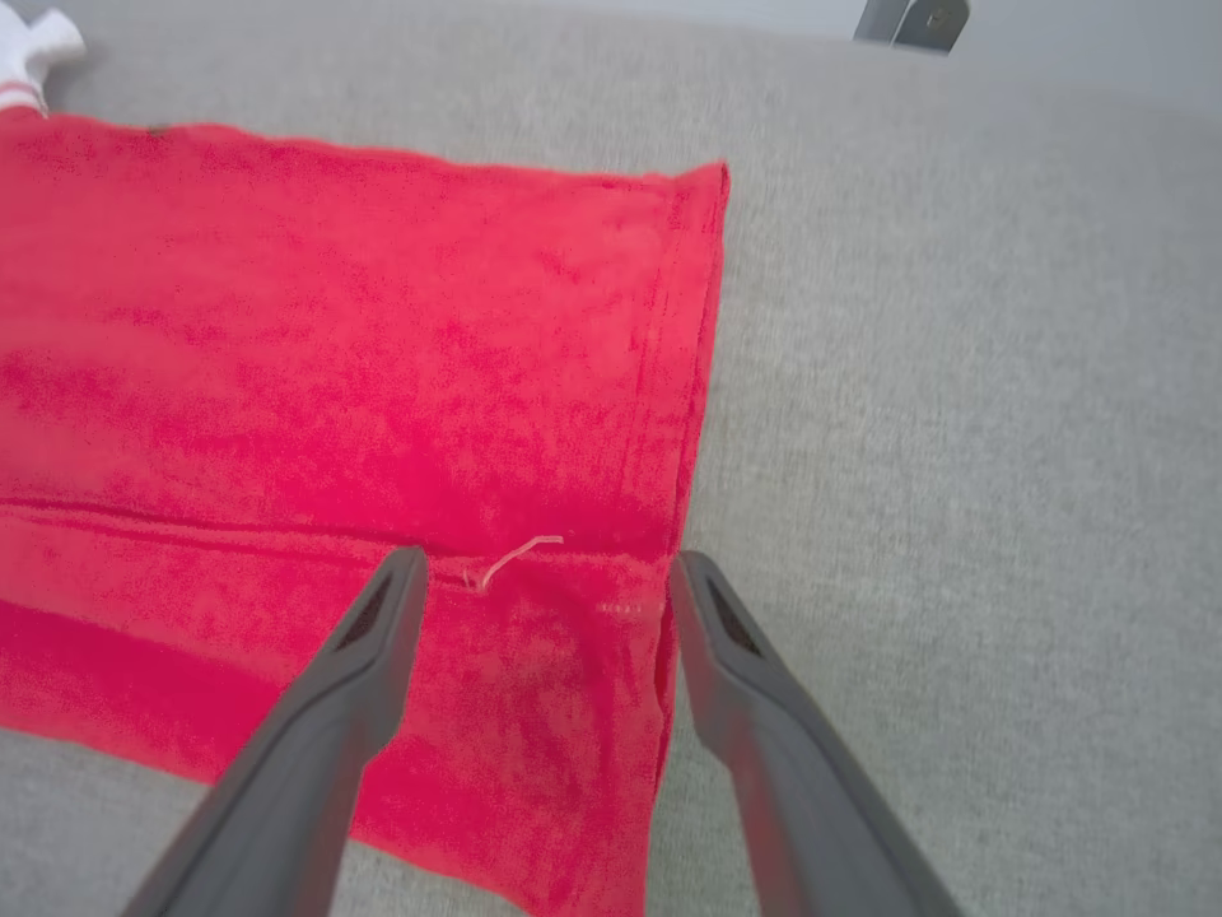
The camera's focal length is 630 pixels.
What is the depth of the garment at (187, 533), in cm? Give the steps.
Real size ≈ 22.6 cm
Opposite edges: (135, 761), (277, 139)
Size in the image = sqrt((277 - 135)^2 + (761 - 139)^2) = 638 px
Depth = focal length * real size / size in the image = 630 * 22.6 / 638 = 22.3 cm
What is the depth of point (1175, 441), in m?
0.206
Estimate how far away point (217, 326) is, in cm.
22.0
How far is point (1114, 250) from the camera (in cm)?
23.8
